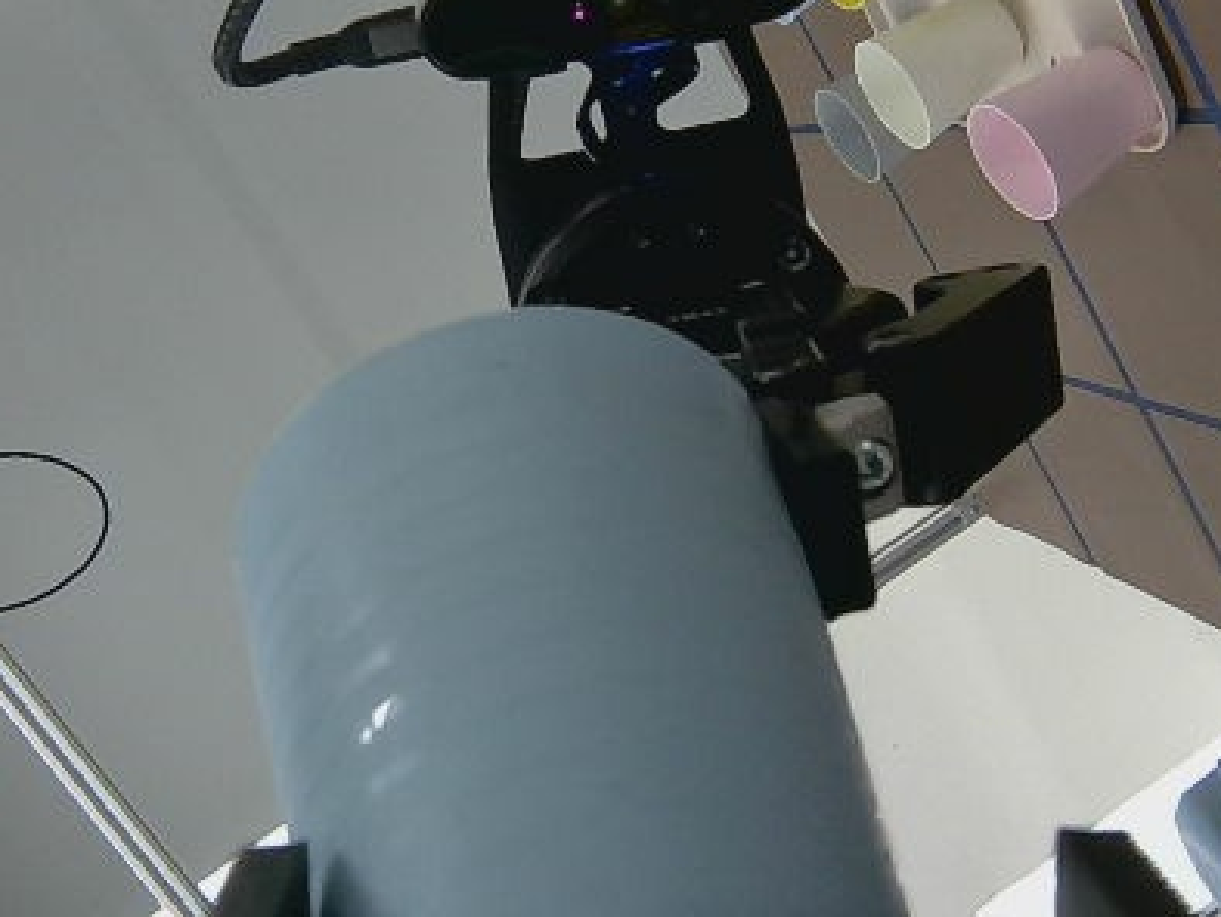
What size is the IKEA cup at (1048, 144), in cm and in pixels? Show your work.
True size ≈ 10.1 cm
Endpoints: (987, 175), (1153, 92)
Size in the image = √((1153 - 987)² + (175 - 92)²) = 186 px
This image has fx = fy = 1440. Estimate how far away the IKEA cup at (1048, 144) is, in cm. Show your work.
Depth = focal length × true size / size in the image = 1440 × 10.1 / 186 = 78.2 cm
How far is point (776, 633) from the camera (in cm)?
15.6
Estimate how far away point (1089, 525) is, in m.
1.300
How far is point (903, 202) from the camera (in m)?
1.241
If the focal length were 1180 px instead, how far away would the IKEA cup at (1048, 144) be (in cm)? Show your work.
Depth = focal length × true size / size in the image = 1180 × 10.1 / 186 = 64.1 cm
